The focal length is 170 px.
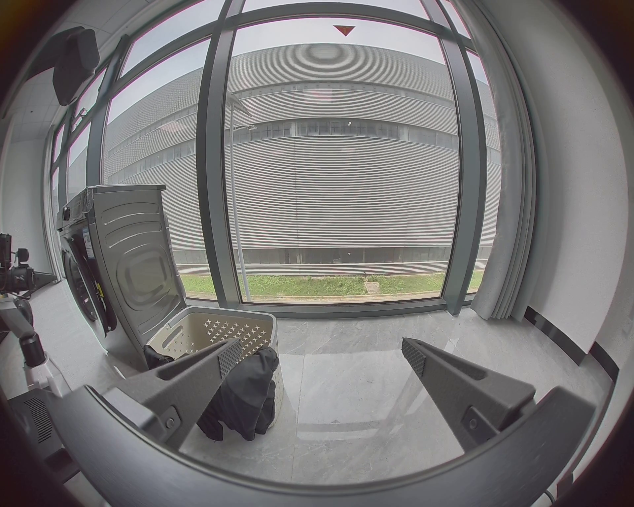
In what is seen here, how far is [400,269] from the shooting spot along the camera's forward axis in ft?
3.33

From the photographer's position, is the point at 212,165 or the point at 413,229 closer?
the point at 212,165

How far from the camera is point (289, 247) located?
3.207 feet

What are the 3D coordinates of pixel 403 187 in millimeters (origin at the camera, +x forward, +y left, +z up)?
(864, -481, 367)

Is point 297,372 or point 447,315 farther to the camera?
point 447,315

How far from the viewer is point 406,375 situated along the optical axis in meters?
0.60

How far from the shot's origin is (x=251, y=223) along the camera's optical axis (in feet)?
3.08

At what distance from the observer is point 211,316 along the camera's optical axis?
21.39 inches

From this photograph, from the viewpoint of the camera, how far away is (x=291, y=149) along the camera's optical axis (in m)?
0.81

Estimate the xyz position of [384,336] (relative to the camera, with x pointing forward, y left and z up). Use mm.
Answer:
(849, -372, -456)

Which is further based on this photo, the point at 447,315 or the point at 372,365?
the point at 447,315

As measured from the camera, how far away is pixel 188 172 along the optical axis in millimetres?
833

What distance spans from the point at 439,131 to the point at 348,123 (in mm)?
562

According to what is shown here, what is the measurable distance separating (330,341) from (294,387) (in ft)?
1.04

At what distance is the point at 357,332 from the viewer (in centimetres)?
89.8

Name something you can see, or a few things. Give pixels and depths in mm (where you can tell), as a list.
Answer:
- basket (212, 330): 560 mm
- grey curtain (511, 263)

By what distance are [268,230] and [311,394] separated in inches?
32.66

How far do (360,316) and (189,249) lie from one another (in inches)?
47.45
